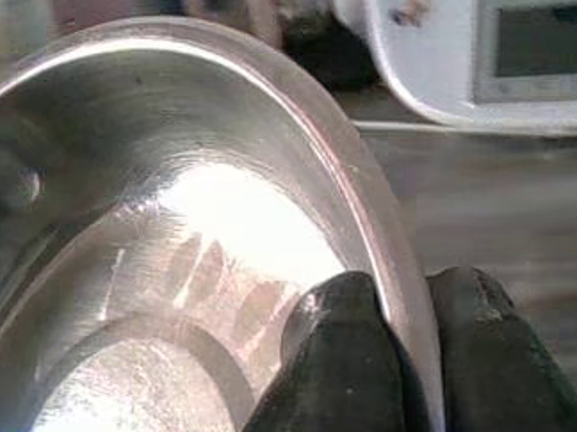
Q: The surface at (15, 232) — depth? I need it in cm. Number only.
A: 17.6
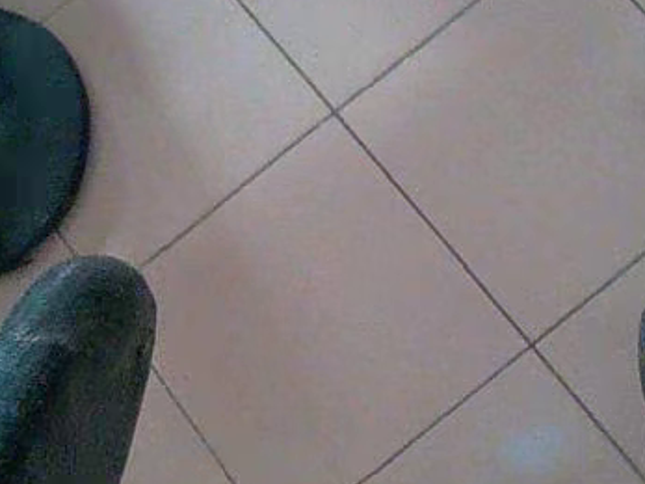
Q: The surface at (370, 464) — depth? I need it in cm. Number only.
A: 66.1
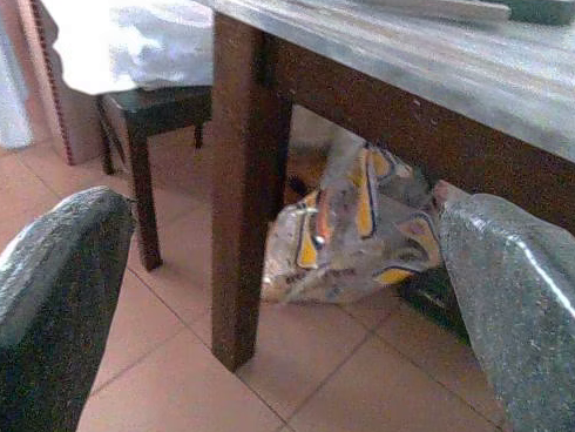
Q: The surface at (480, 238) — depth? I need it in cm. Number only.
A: 8.7
